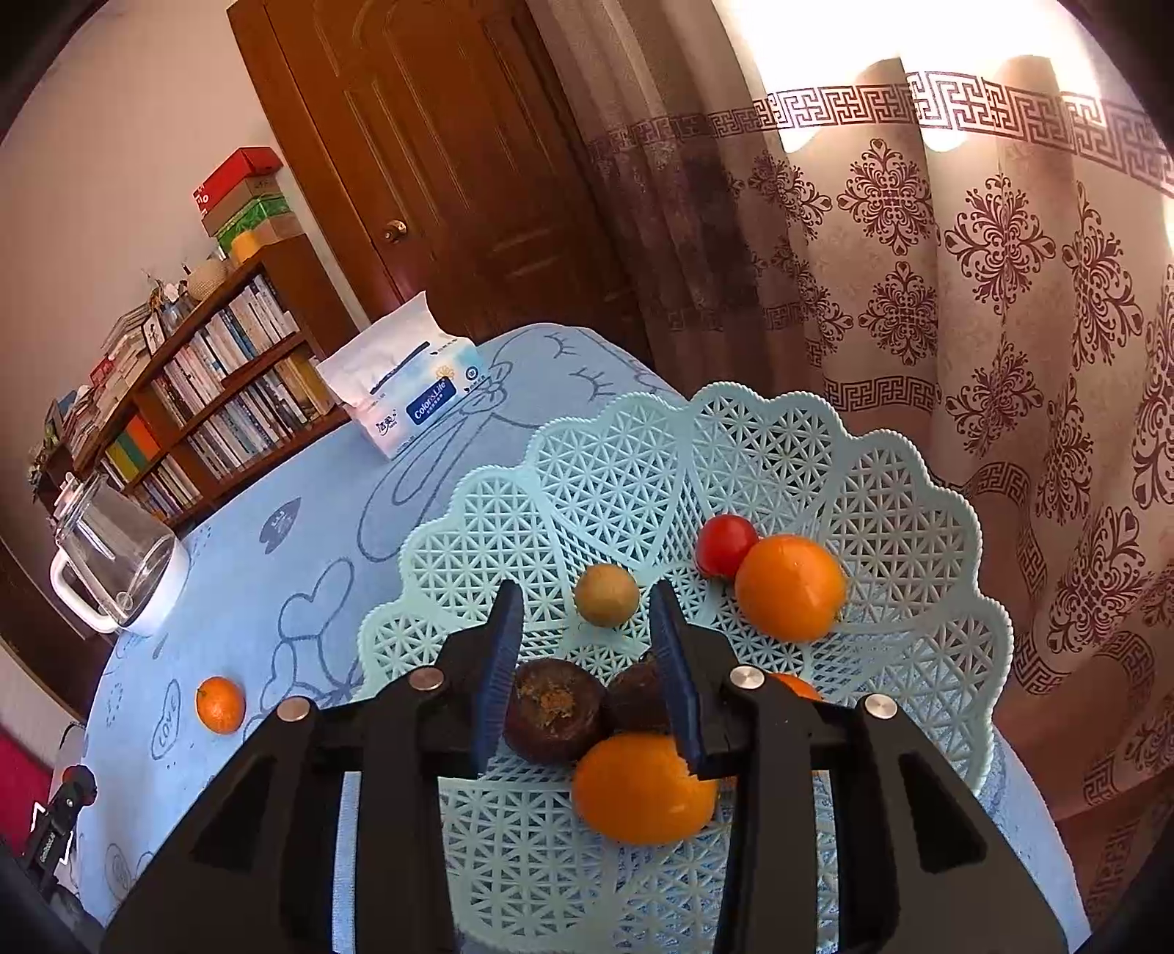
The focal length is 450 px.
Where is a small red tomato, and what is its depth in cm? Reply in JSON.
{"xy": [727, 538], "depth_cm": 17.0}
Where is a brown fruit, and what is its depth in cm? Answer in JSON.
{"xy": [556, 700], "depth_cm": 14.0}
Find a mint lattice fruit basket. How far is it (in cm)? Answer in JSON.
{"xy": [625, 488], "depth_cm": 21.1}
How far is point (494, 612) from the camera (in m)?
0.104
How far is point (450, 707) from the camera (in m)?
0.074
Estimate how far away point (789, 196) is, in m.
0.504
